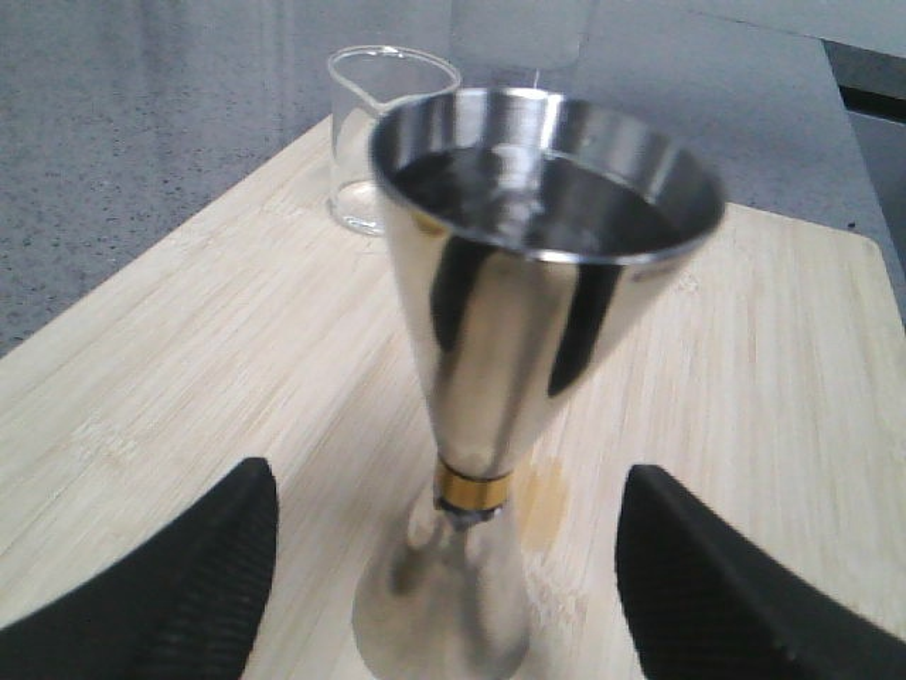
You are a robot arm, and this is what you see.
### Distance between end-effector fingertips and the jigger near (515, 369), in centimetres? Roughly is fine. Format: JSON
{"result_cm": 3}

